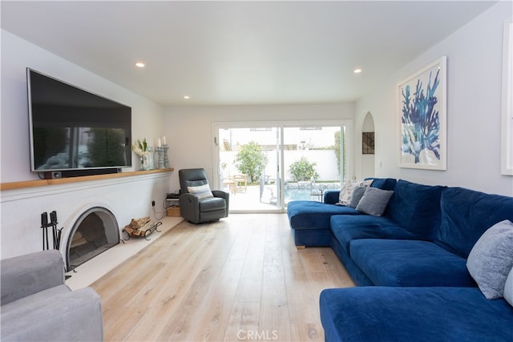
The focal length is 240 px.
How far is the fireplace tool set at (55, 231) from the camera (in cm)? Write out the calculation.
Endpoints: (52, 210), (56, 249)
True size ~ 37.4 cm
Size in the image = sqrt((56 - 52)**2 + (249 - 210)**2) = 39 px
Depth = focal length * true size / size in the image = 240 * 37.4 / 39 = 230.2 cm
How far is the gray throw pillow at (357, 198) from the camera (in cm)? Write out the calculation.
Endpoints: (361, 186), (351, 207)
True size ~ 33.7 cm
Size in the image = sqrt((361 - 351)**2 + (207 - 186)**2) = 23 px
Depth = focal length * true size / size in the image = 240 * 33.7 / 23 = 351.7 cm
